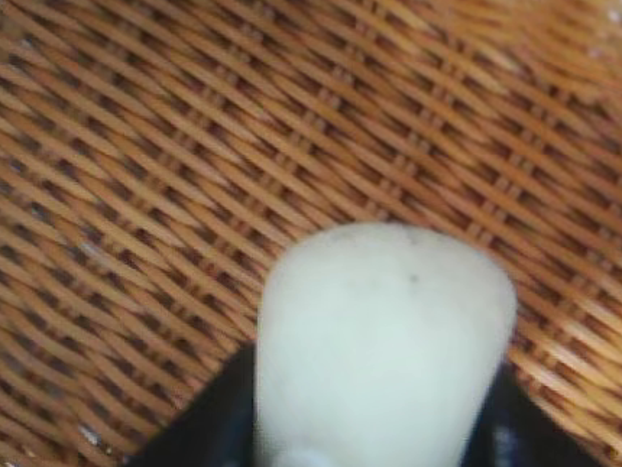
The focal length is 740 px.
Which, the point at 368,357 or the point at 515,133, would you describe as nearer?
the point at 368,357

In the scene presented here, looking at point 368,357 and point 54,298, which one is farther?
point 54,298

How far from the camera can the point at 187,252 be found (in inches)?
6.36

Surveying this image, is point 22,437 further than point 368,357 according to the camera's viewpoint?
Yes

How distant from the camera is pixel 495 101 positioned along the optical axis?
0.493 feet

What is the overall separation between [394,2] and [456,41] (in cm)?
1.6

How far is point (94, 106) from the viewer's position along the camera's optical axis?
0.166m

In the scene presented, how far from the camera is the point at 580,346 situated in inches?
5.75

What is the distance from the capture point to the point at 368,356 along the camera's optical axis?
9.2 centimetres

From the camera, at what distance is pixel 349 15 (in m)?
0.158

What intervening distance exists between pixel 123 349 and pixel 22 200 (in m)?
0.040

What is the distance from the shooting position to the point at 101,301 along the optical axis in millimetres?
164

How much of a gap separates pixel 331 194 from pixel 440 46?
0.127ft

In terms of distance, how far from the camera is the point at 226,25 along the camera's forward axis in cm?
16.2

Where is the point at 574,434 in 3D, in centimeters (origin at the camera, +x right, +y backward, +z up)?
(3.2, -9.0, -2.5)

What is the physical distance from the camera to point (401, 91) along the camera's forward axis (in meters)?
0.155

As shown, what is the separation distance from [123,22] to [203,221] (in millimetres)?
48

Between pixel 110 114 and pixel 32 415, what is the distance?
0.066m

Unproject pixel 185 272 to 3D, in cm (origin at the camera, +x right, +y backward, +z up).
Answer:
(-2.7, -16.1, -0.8)

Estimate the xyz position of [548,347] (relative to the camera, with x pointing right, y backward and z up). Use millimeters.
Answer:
(48, -147, -23)
